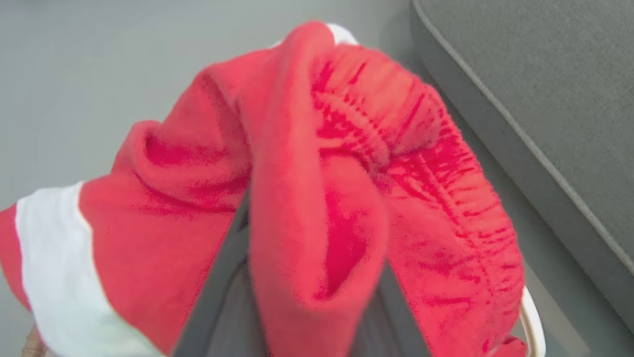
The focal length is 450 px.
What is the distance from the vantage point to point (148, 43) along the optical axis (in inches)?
20.22

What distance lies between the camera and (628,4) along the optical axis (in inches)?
12.62

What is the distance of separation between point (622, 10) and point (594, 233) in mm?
198

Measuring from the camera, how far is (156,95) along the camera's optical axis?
48.6 centimetres

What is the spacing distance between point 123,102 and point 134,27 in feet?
0.373

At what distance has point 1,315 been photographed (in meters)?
0.361

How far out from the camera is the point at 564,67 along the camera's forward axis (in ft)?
1.228

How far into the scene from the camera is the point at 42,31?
48.5cm

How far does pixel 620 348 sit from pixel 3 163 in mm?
657

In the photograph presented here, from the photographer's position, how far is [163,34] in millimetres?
525

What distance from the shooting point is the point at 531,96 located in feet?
1.348

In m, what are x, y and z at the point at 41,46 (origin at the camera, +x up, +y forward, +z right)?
(0.151, 0.476, -0.315)

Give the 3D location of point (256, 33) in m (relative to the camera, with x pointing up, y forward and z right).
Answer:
(0.188, 0.560, -0.077)

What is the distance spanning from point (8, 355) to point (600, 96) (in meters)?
0.519

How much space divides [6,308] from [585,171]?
508 millimetres

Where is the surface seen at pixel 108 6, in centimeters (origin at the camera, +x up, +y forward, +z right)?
(21.5, 52.4, -26.0)

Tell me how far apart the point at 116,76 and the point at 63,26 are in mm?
100

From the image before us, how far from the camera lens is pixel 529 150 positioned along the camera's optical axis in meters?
0.435
